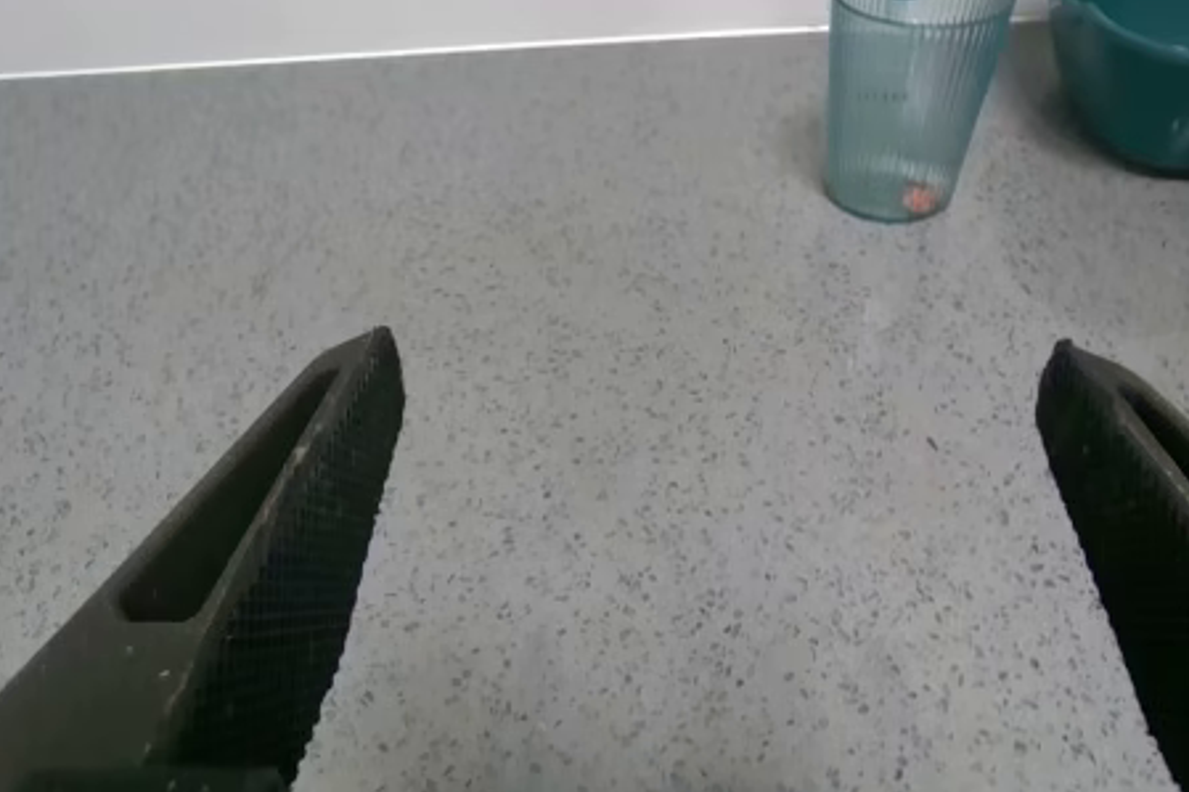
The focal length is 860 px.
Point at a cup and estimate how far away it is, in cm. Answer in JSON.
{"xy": [917, 86], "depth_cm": 39.5}
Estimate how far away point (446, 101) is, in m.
0.58
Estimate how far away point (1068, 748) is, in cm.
26.1
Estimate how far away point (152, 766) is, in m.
0.06
